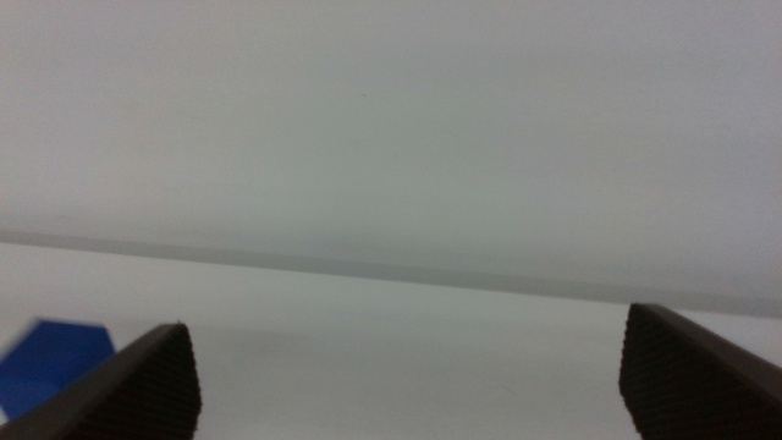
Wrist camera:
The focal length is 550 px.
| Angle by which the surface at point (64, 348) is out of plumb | 86° |
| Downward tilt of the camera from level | 31° |
